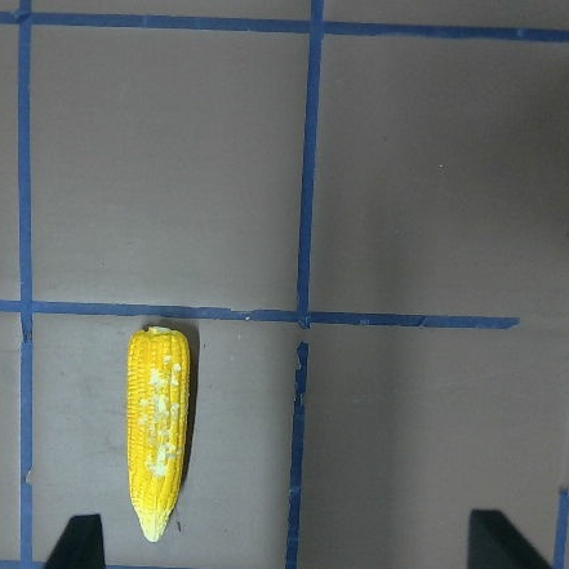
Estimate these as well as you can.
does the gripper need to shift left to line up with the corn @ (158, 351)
yes
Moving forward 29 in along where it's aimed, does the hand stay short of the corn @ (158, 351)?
no
